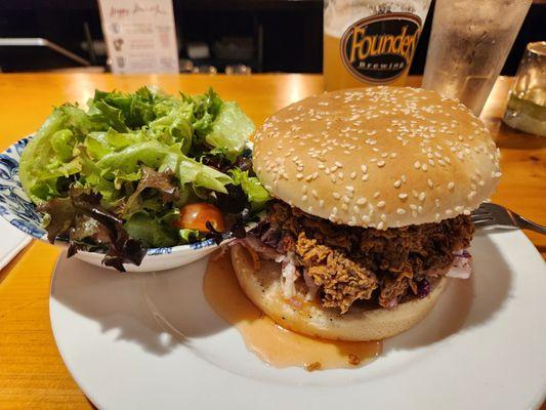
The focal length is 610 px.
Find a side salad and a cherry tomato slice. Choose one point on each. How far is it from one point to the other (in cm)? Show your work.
Side salad: at (142, 173), depth: about 29.5 cm
Cherry tomato slice: at (200, 217), depth: about 29.6 cm
Gap in the image plane: about 3.5 cm
Depth gap = 29.6 - 29.5 = 0.1 cm
Straight-line distance = sqrt(gap in the image plane^2 + depth gap^2) = sqrt(3.5^2 + 0.1^2) = 3.5 cm
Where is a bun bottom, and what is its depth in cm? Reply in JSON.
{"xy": [321, 315], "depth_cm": 29.9}
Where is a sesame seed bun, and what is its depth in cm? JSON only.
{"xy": [378, 157], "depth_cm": 27.6}
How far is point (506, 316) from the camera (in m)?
0.291
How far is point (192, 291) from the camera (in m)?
0.324
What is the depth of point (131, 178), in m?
0.293
